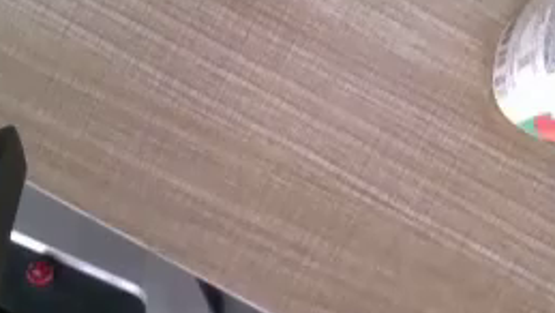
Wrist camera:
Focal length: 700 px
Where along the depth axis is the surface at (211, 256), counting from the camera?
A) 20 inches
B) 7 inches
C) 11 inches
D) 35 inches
C
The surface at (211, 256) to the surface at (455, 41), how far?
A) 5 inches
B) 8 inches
A
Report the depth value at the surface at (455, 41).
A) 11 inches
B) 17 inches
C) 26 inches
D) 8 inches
A
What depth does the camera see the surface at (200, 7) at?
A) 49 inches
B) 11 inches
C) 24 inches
B
